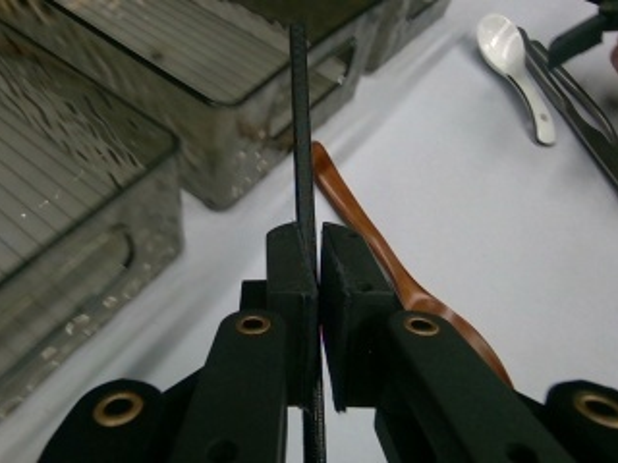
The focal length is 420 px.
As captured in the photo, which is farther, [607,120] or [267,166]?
[607,120]

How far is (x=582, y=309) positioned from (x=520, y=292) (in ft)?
0.118

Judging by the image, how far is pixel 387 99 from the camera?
1.045ft

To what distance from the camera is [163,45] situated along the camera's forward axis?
30.3cm

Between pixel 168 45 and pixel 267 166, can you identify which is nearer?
pixel 267 166

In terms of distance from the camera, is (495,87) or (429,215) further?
(495,87)

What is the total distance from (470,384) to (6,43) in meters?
0.239

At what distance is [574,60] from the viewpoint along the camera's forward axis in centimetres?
38.9

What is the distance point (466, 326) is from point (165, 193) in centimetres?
15.6

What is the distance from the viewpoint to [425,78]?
342 mm

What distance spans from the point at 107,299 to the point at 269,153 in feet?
0.378

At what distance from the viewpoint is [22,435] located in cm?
15.8

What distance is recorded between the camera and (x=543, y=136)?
319 millimetres

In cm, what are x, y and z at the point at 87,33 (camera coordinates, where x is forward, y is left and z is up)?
(18.7, 10.3, 9.3)

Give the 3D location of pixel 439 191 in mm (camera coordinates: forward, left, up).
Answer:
(276, -83, 25)

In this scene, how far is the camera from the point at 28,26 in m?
0.217

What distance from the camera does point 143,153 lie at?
17.9 centimetres

